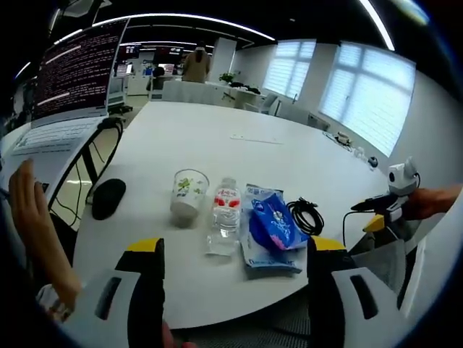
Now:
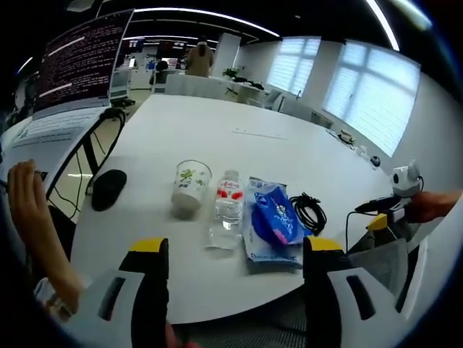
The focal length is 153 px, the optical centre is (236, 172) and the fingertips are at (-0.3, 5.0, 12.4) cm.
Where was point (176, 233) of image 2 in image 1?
[175, 240]
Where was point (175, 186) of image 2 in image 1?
[173, 195]
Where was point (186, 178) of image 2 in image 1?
[184, 187]
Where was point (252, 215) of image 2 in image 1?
[250, 222]
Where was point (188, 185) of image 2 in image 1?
[185, 194]
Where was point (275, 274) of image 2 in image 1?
[273, 279]
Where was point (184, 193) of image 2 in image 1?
[182, 202]
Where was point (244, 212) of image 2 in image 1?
[242, 219]
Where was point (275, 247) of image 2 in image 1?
[273, 253]
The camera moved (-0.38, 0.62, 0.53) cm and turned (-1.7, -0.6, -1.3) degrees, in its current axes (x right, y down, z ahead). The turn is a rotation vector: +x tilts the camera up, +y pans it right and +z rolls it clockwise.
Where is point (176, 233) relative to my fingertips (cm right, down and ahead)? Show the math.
Same point in image 1: (175, 240)
Lens distortion: too large to triangulate
Depth by eye: about 22.5 cm
Right of the camera: about -9.9 cm
Down from the camera: about 9.9 cm
From the fingertips = (right, down, depth) - fingertips = (-9.9, 9.9, 22.5) - (-0.3, 5.0, 12.4) = (-9.6, 4.9, 10.1) cm
Between the fingers? no
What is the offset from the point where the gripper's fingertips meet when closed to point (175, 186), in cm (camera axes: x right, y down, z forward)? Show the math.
Same point in image 1: (173, 195)
Lens distortion: small
Without the rotation = (173, 195) rotated by (1.7, 0.6, 1.3) degrees = (175, 189)
Shift in y = 189 - 186 = 3 px, too small to triangulate
Depth by eye: about 24.5 cm
Right of the camera: about -10.3 cm
Down from the camera: about 2.4 cm
From the fingertips = (right, down, depth) - fingertips = (-10.3, 2.4, 24.5) - (-0.3, 5.0, 12.4) = (-10.0, -2.6, 12.1) cm
Between the fingers? no
